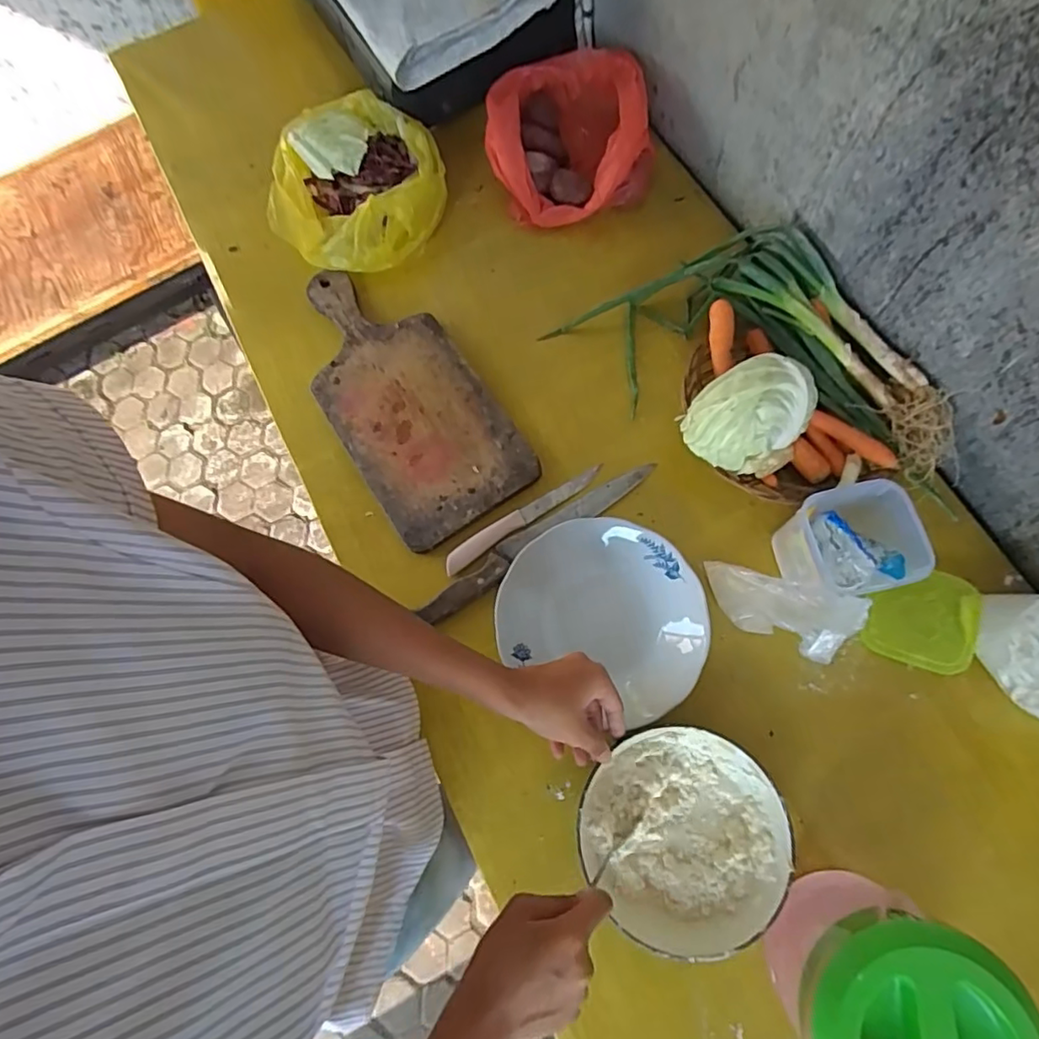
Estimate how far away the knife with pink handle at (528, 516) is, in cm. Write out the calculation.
Opposite edges: (445, 568), (599, 465)
Physical size ≈ 19.8 cm
Size in pixels = √((599 − 445)² + (568 − 465)²) = 185 px
Focal length ≈ 590 px
Depth = focal length × physical size / size in pixels = 590 × 19.8 / 185 = 63.1 cm
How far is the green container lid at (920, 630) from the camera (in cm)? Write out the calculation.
Opposite edges: (861, 630), (978, 630)
Physical size ≈ 11.3 cm
Size in pixels = 978 − 861 = 117 px
Depth = focal length × physical size / size in pixels = 590 × 11.3 / 117 = 57.0 cm
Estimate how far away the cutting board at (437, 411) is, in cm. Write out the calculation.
Opposite edges: (320, 271), (481, 516)
Physical size ≈ 33.4 cm
Size in pixels = √((481 − 320)² + (516 − 271)²) = 293 px
Depth = focal length × physical size / size in pixels = 590 × 33.4 / 293 = 67.3 cm
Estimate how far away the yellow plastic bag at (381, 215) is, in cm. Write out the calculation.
Opposite edges: (356, 91), (356, 273)
Physical size ≈ 22.5 cm
Size in pixels = 273 − 91 = 182 px
Depth = focal length × physical size / size in pixels = 590 × 22.5 / 182 = 72.9 cm
